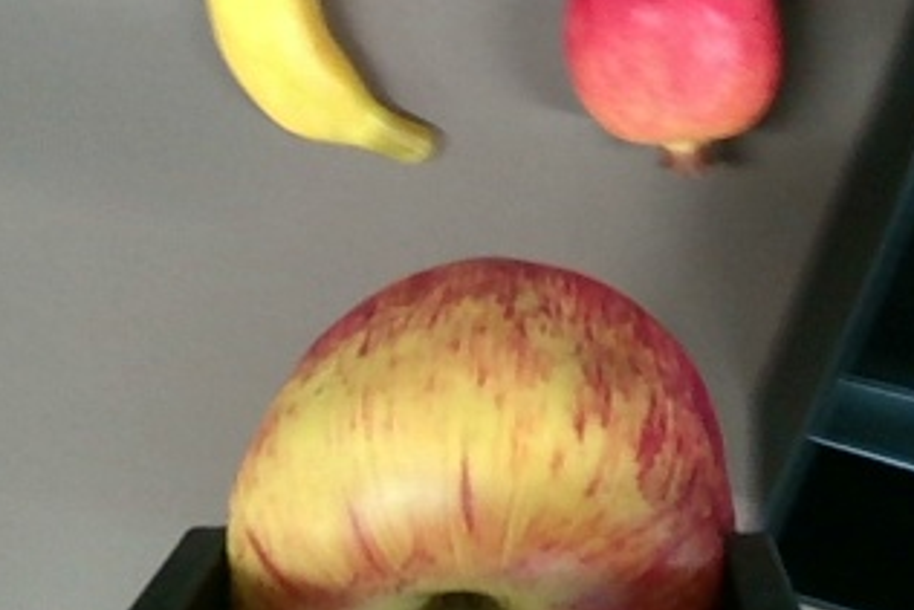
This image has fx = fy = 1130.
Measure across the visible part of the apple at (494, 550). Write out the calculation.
True size: about 6.2 cm
Opposite edges: (230, 522), (722, 575)
Apparent size = sqrt((722 - 230)^2 + (575 - 522)^2) = 495 px
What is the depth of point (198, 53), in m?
0.448
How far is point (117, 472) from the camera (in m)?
0.514
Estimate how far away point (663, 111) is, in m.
0.369
